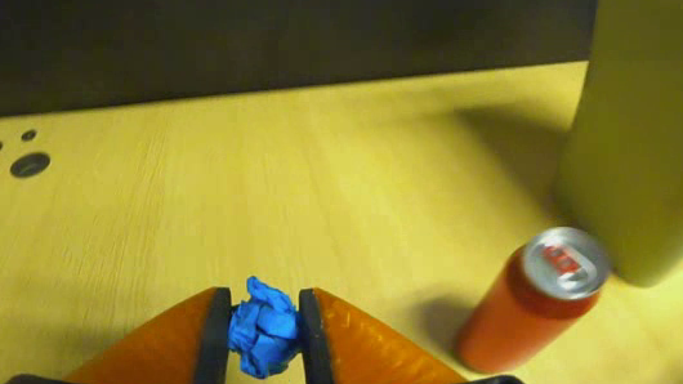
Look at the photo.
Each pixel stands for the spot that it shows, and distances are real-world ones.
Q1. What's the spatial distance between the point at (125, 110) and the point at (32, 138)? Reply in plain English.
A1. I get 13.7 cm.

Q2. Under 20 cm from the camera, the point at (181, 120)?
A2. No

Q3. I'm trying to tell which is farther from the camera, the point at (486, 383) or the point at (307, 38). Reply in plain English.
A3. the point at (307, 38)

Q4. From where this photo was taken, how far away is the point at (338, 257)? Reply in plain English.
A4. Close to 33.5 cm.

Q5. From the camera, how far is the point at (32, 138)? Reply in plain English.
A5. 41.8 cm from the camera.

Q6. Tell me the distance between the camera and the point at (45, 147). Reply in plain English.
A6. Around 40.9 cm.

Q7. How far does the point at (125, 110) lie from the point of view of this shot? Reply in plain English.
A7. Estimated at 48.5 cm.

